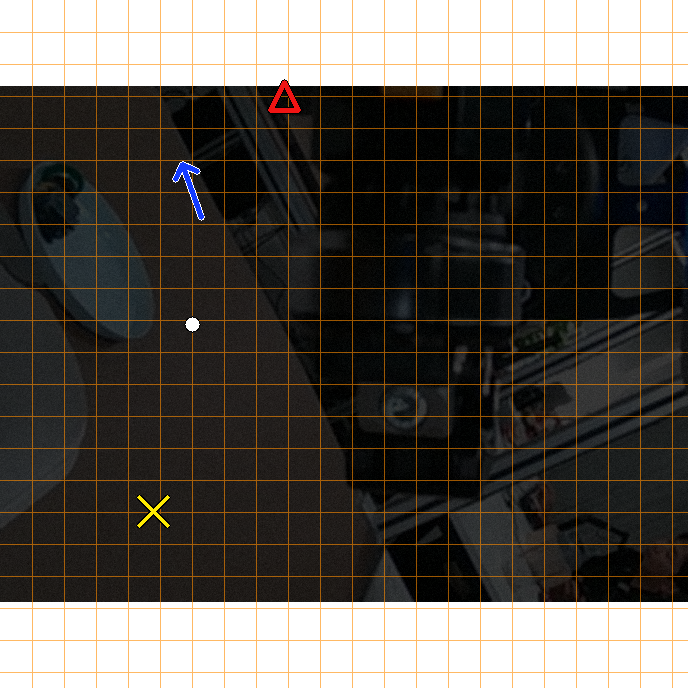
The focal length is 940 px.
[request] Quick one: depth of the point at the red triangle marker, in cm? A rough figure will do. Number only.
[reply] 38
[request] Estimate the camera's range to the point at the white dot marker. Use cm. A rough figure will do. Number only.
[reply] 109
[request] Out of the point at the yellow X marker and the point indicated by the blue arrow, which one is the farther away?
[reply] point indicated by the blue arrow
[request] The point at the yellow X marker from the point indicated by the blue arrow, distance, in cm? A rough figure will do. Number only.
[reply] 67
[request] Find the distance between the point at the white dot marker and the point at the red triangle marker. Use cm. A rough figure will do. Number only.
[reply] 74
